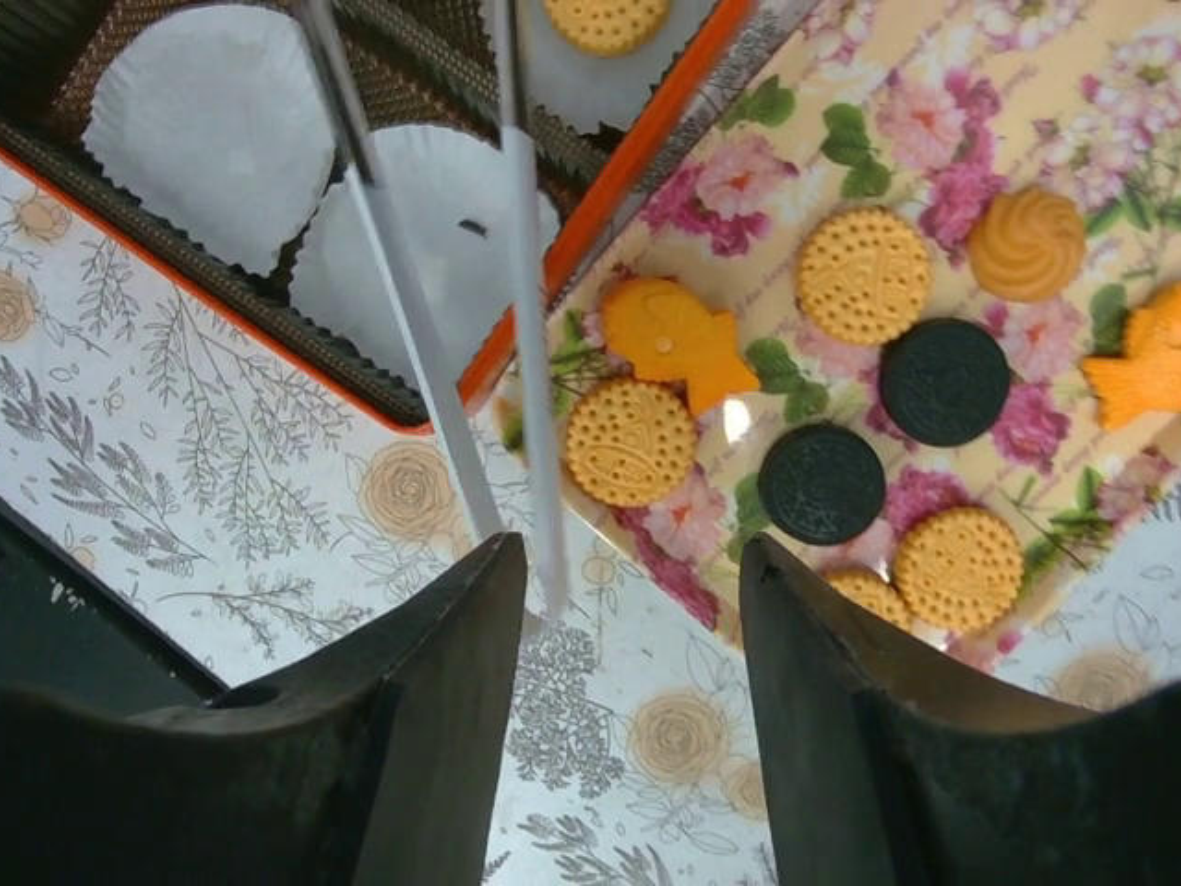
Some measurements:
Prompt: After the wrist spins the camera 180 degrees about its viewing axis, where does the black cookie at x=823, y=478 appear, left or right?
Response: Left.

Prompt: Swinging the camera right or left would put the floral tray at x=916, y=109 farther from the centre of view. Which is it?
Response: Left.

